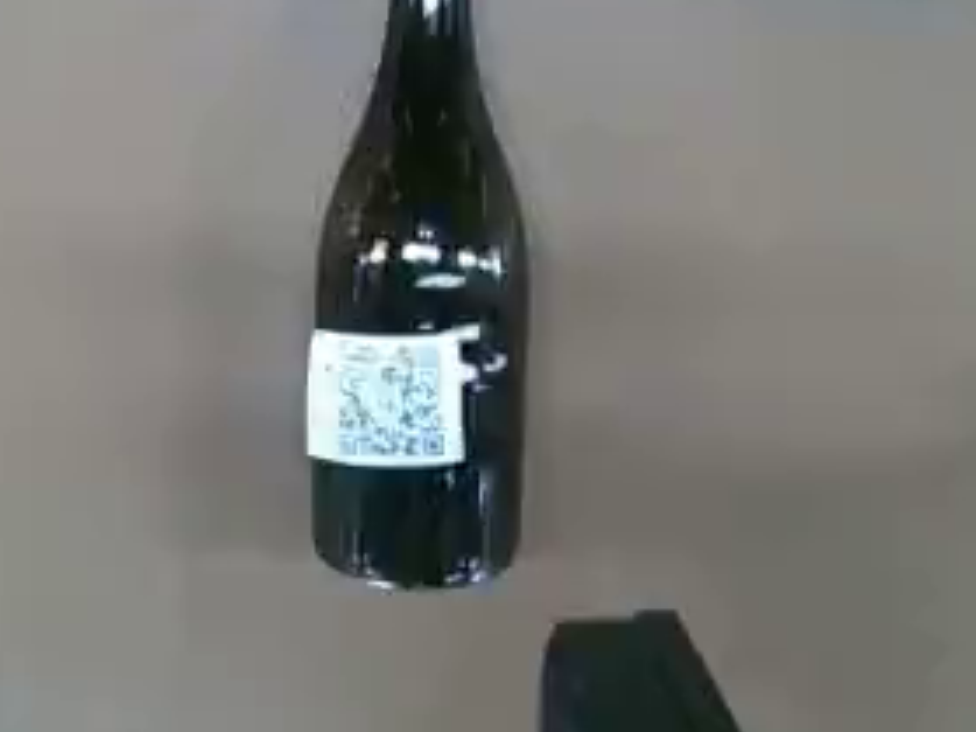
camera range to the dark bottle at (425, 225) (cm): 52
the white label at (393, 397) z distance from camera (cm): 51
breadth of the white label at (393, 397) (cm): 6
3D distance between the white label at (393, 397) and the dark bottle at (425, 225) (cm): 7
